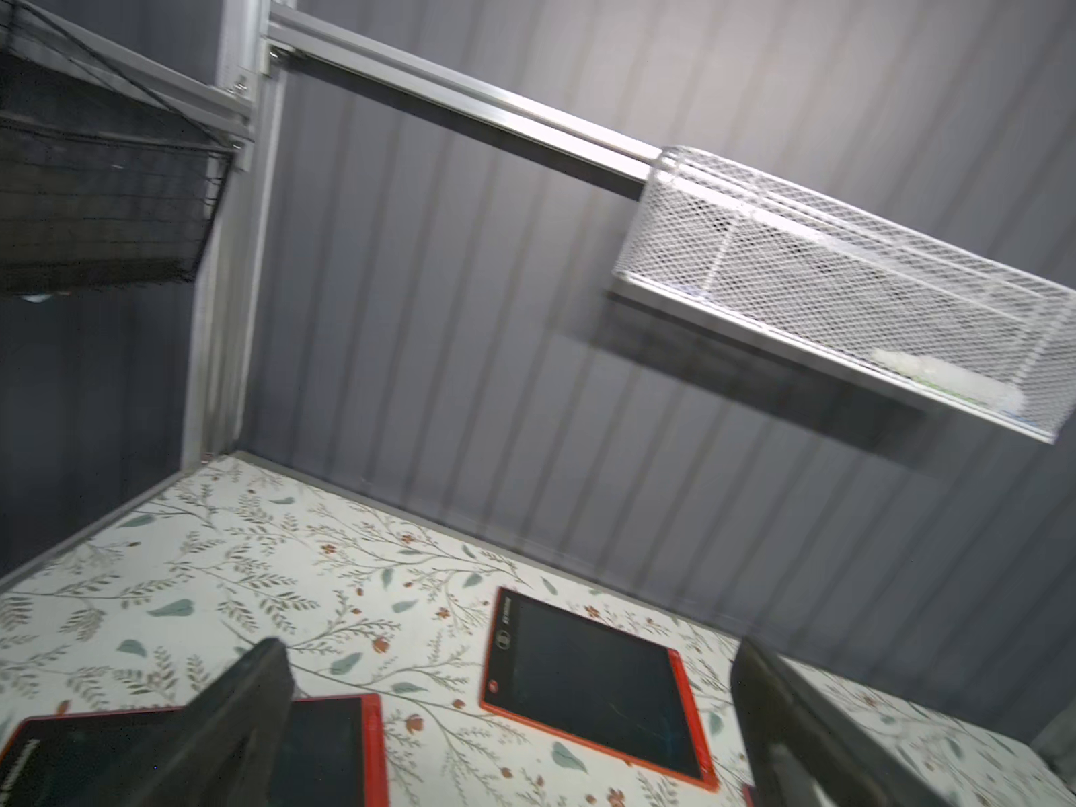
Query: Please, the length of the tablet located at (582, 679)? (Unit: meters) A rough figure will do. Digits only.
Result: 0.22
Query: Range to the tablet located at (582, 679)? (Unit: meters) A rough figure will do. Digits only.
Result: 0.45
